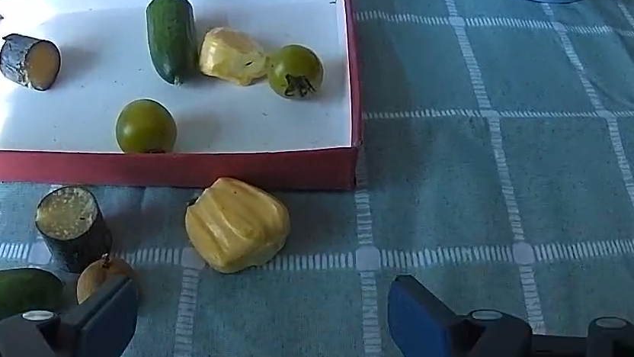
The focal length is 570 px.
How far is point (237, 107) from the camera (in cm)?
35.9
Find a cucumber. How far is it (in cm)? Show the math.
Pixel: (170, 33)
Edge pixels: (148, 42), (196, 35)
Size in the image = sqrt((196 - 148)^2 + (42 - 35)^2) = 49 px
Real size ≈ 3.3 cm
Distance from the camera = focal length * real size / size in the image = 570 * 3.3 / 49 = 38.4 cm
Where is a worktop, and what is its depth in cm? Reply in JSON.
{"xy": [574, 175], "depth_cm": 31.7}
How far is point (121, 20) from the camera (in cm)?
42.6
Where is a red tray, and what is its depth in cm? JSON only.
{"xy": [116, 167], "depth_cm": 30.5}
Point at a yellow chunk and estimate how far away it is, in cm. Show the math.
Pixel: (232, 58)
Edge pixels: (227, 82), (242, 32)
Size in the image = sqrt((242 - 227)^2 + (82 - 32)^2) = 52 px
Real size ≈ 3.4 cm
Distance from the camera = focal length * real size / size in the image = 570 * 3.4 / 52 = 37.3 cm
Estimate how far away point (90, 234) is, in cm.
27.2
